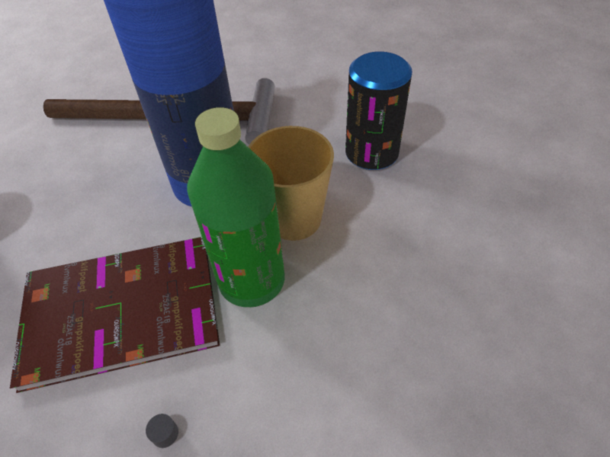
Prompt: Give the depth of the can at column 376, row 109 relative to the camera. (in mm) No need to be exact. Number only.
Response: 505

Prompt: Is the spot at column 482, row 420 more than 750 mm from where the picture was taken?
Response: no

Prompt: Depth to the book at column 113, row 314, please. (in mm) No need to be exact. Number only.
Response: 456

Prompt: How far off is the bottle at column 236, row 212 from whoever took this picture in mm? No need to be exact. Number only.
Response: 359

